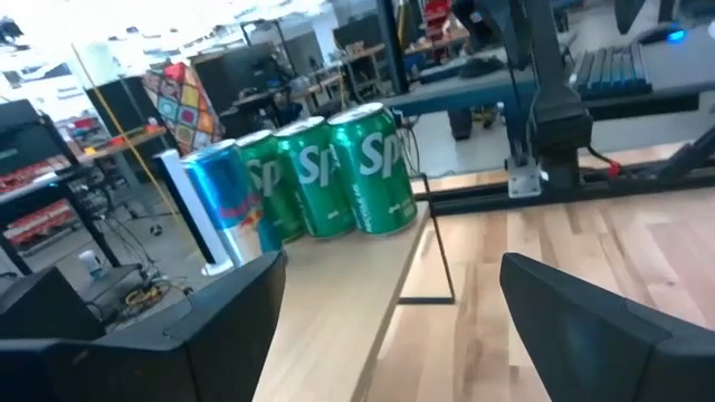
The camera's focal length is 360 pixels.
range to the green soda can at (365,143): 12.8 inches.
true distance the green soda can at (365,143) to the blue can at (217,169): 5.2 inches.
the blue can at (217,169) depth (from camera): 12.3 inches.
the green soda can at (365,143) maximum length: 4.9 inches.
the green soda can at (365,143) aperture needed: 2.5 inches.
